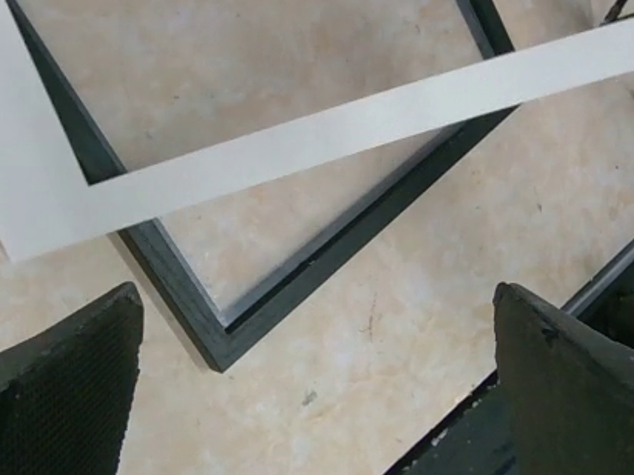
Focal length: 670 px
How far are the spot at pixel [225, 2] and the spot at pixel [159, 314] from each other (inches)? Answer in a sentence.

The actual distance between the spot at pixel [225, 2] and the spot at pixel [159, 314] is close to 7 inches.

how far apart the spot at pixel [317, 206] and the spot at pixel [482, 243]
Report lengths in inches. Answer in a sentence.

The spot at pixel [317, 206] and the spot at pixel [482, 243] are 6 inches apart.

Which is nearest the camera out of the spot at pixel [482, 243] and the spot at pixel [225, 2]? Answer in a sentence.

Between the spot at pixel [482, 243] and the spot at pixel [225, 2], the one that comes first in depth is the spot at pixel [225, 2].

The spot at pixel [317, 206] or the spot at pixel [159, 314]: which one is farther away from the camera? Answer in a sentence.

Given the spot at pixel [317, 206] and the spot at pixel [159, 314], the farther one from the lens is the spot at pixel [317, 206].

